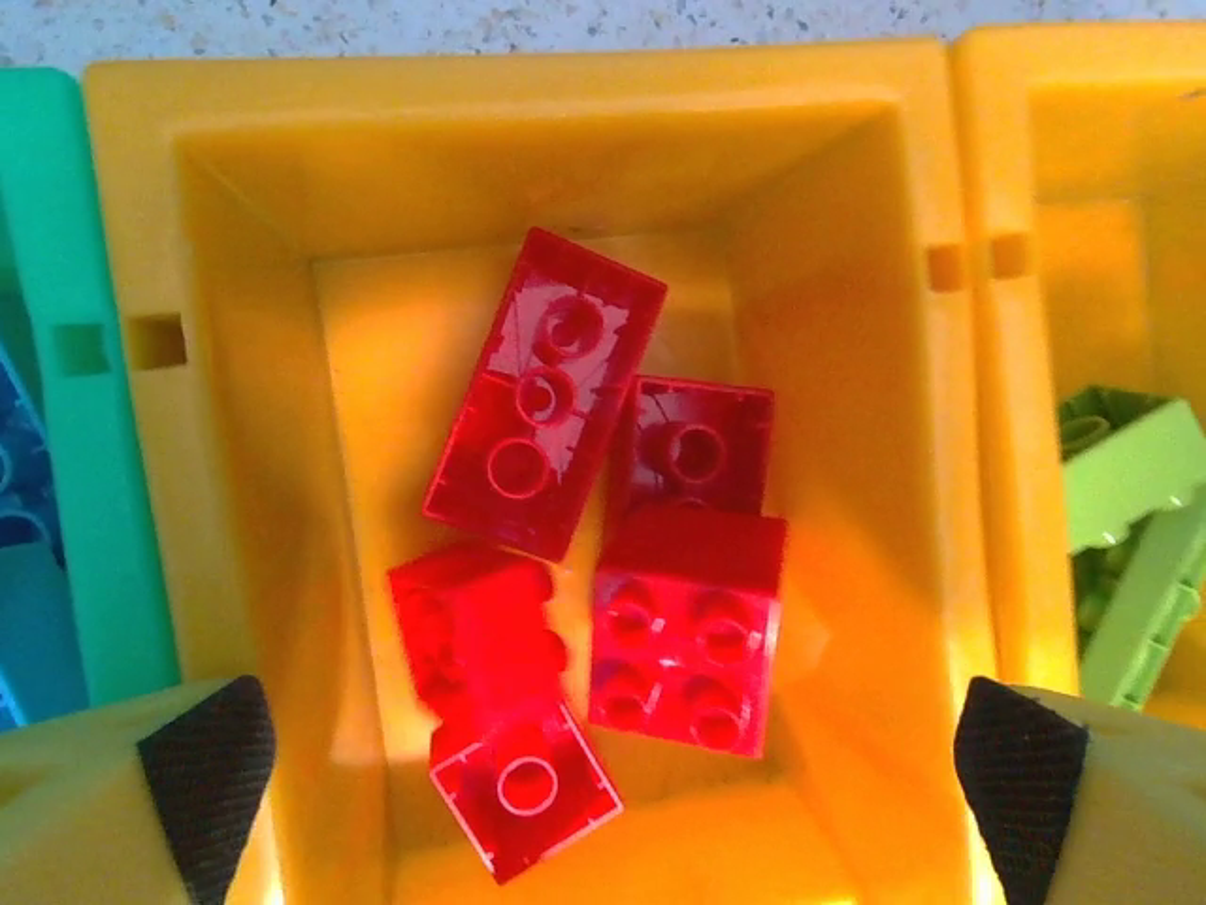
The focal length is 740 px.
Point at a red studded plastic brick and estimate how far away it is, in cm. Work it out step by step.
Position in the image: (568, 340)
Endpoints: (491, 538), (601, 257)
Size in pixels = √((601 - 491)² + (538 - 257)²) = 302 px
Real size ≈ 6.0 cm
Depth = focal length × real size / size in pixels = 740 × 6.0 / 302 = 14.7 cm
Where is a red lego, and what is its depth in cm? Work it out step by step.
Position in the image: (692, 444)
Endpoints: (686, 502), (698, 382)
Size in pixels = √((698 - 686)² + (502 - 382)²) = 121 px
Real size ≈ 2.6 cm
Depth = focal length × real size / size in pixels = 740 × 2.6 / 121 = 15.9 cm
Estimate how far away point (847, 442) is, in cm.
13.4
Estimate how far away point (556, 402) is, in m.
0.147
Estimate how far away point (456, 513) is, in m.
0.149
